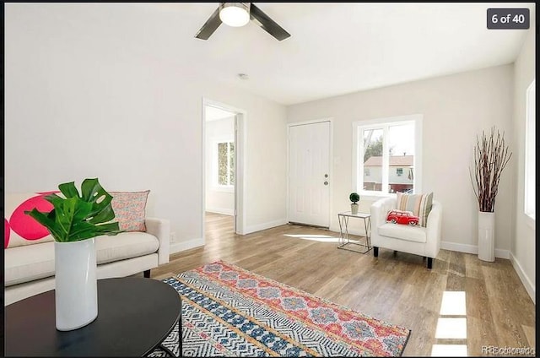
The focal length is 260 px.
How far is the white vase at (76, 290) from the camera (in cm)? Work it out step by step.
Opposite edges: (75, 241), (77, 329)
Physical size ≈ 33.9 cm
Apparent size = √((77 - 75)² + (329 - 241)²) = 88 px
Distance = focal length × physical size / apparent size = 260 × 33.9 / 88 = 100.2 cm
